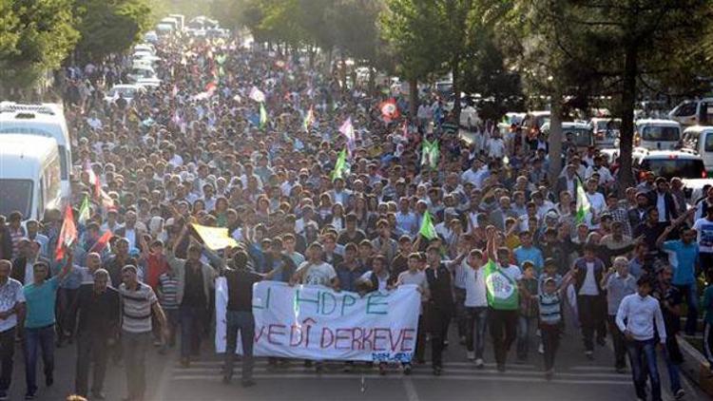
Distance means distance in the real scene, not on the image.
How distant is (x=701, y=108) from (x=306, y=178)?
24.4 metres

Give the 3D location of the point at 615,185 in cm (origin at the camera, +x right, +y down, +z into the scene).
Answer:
(505, -29, 2622)

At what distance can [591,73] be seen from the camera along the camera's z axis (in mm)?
26672

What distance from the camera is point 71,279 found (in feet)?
53.4

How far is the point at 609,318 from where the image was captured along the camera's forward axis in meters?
15.9

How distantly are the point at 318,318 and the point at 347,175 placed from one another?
33.4ft

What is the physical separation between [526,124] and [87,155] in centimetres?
1835

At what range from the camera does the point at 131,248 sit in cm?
1719

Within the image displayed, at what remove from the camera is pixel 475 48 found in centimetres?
3972

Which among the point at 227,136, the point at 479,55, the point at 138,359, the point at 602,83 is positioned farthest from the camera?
the point at 479,55

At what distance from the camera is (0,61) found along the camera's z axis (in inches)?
1336

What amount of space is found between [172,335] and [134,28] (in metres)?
46.7

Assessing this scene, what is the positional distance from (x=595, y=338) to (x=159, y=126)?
731 inches

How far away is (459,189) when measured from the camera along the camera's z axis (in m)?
22.2

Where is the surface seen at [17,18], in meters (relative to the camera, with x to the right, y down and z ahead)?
(-8.72, -4.69, 34.59)

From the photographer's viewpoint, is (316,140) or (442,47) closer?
(316,140)

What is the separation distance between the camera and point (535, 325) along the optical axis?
18203 mm

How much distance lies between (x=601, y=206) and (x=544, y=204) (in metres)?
1.02

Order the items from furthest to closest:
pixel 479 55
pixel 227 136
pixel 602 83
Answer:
pixel 479 55, pixel 227 136, pixel 602 83

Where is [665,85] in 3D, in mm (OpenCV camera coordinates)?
(6246, -2312, 27125)

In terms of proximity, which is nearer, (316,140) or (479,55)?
(316,140)

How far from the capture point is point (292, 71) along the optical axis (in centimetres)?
7500

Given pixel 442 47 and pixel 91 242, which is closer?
pixel 91 242
